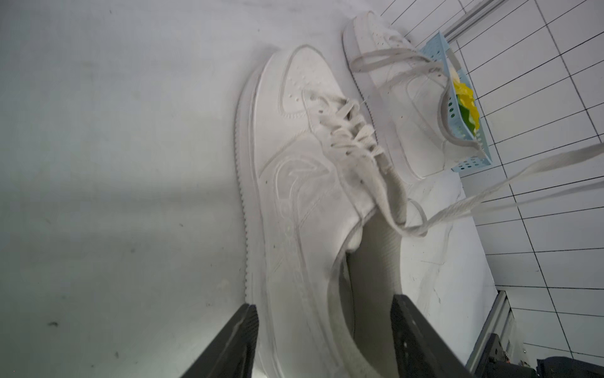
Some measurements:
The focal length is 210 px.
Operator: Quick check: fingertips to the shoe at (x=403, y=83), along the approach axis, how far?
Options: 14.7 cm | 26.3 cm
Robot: 26.3 cm
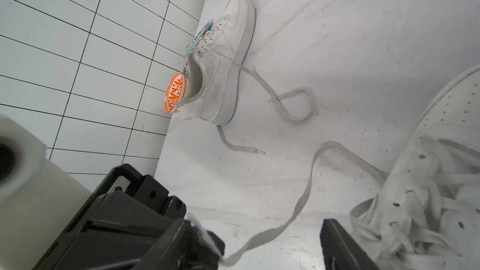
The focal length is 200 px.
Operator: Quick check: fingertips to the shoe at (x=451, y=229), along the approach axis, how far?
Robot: 1.7 cm
